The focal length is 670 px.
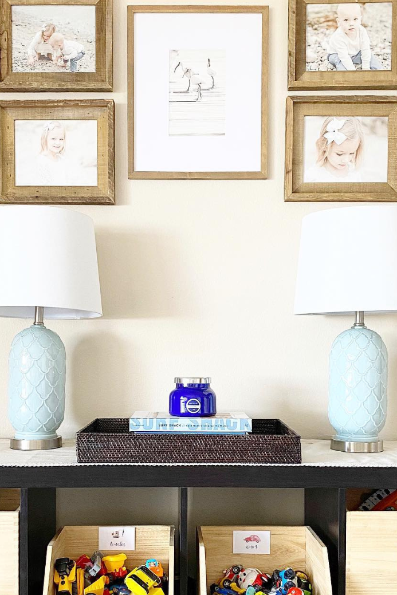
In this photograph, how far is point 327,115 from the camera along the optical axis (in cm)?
191

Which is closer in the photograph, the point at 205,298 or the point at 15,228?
the point at 15,228

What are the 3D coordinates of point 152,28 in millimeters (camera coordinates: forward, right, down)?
(1920, -125, -719)

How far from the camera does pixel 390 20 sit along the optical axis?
1.93m

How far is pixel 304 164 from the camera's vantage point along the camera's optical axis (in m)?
1.90

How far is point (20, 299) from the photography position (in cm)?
151

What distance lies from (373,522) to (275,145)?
40.8 inches

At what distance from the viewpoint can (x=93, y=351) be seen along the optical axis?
1.85 m

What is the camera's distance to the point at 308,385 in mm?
1857

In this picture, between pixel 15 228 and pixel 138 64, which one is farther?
pixel 138 64

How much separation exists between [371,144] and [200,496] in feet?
3.50

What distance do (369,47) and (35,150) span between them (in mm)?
943

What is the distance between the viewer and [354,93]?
193 centimetres

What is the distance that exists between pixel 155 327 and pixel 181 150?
485 millimetres

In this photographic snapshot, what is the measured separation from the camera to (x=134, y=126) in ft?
6.22

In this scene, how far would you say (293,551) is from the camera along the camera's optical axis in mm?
1640

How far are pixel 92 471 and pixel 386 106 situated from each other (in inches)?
49.3

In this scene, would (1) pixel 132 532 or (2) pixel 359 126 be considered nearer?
(1) pixel 132 532

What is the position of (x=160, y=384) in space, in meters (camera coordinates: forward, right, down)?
(1.85, -0.10, 0.24)

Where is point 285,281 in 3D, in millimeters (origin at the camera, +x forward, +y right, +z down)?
(1876, 237, -41)

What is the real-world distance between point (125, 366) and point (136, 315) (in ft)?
0.47
